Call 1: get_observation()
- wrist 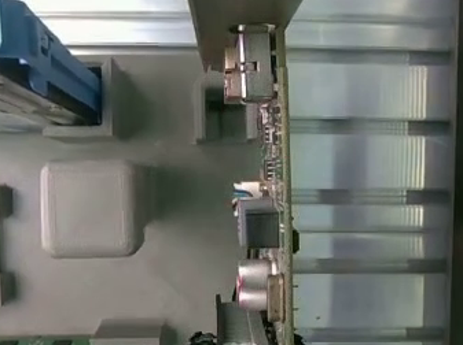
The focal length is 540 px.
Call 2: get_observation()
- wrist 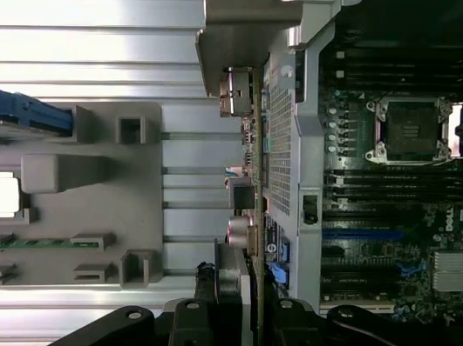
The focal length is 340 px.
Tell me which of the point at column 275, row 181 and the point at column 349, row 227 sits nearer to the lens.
The point at column 275, row 181 is nearer the lens.
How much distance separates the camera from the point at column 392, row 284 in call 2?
Around 39.3 cm.
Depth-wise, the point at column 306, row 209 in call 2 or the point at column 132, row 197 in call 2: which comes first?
The point at column 306, row 209 in call 2, it seems.
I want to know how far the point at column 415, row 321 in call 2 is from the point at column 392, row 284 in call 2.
5.0 cm
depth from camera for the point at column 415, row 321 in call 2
39.3 cm or so.
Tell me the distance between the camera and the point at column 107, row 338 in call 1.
I'd estimate 27.3 cm.
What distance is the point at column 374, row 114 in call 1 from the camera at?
About 30.8 cm from the camera.
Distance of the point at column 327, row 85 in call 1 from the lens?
Roughly 30.7 cm from the viewpoint.
